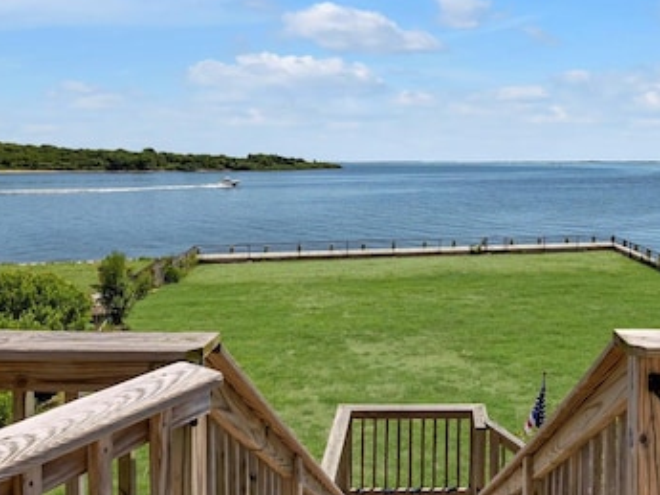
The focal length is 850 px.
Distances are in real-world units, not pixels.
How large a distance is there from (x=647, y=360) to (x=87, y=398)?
52.4 inches

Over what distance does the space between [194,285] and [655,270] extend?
13.0 meters

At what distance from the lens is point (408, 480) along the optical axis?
8730 millimetres

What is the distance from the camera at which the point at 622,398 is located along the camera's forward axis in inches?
89.3

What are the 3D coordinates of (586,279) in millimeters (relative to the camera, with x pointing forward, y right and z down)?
(21929, 6752, 854)

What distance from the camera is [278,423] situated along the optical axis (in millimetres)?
3514

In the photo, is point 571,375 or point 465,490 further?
point 571,375

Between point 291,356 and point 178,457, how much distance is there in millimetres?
11719

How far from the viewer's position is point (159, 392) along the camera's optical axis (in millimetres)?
2008

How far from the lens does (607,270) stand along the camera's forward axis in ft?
79.2

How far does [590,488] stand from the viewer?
2923 millimetres

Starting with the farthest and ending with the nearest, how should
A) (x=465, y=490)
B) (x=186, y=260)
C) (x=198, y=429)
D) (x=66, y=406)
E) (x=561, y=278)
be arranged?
(x=186, y=260) > (x=561, y=278) > (x=465, y=490) > (x=198, y=429) > (x=66, y=406)

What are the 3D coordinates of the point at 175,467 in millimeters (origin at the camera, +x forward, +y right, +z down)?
(2234, -397, 570)

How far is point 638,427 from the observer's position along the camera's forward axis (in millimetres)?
2091

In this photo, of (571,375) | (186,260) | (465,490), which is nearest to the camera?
(465,490)

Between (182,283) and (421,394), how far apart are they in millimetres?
12957

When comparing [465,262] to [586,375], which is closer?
[586,375]

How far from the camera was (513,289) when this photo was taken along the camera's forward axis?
20754 mm

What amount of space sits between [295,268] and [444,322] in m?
11.1

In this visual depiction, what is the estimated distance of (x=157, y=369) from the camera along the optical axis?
2.26 meters

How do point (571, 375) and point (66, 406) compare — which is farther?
point (571, 375)

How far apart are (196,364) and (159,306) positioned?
1723 centimetres

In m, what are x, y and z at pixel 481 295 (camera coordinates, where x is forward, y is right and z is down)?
(20.00, 3.59, 1.14)
